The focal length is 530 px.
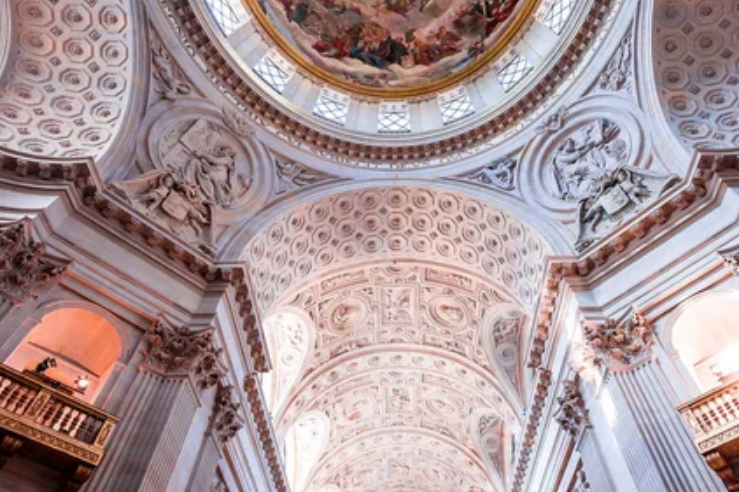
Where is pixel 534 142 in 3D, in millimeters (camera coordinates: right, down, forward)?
(4933, -3051, 15589)

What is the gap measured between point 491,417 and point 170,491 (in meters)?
13.7

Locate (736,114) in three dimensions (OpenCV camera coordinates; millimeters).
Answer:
(8669, -3092, 12147)

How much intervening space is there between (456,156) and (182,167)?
8074 mm

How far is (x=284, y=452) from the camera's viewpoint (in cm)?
1937

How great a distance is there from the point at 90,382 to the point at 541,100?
14000mm

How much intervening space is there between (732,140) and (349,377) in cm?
1436

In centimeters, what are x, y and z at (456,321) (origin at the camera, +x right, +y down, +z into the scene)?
(305, 265, 1827)

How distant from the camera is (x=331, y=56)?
20547 mm

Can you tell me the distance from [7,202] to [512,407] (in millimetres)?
14723

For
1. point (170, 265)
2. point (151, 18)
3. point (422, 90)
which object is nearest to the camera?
point (170, 265)

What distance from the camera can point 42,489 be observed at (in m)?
7.94

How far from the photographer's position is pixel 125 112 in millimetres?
13338

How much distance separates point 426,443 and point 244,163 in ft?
48.5

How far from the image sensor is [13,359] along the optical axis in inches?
399

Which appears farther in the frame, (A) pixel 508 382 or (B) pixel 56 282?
(A) pixel 508 382

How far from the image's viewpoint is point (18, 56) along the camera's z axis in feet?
43.8

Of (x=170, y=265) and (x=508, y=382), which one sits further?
(x=508, y=382)

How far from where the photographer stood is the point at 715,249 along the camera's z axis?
993 cm

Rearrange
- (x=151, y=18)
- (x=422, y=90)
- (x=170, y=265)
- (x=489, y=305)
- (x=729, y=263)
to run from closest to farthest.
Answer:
1. (x=729, y=263)
2. (x=170, y=265)
3. (x=151, y=18)
4. (x=489, y=305)
5. (x=422, y=90)

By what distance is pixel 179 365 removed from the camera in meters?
10.5

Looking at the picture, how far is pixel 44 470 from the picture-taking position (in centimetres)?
802

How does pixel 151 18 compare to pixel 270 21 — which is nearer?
pixel 151 18
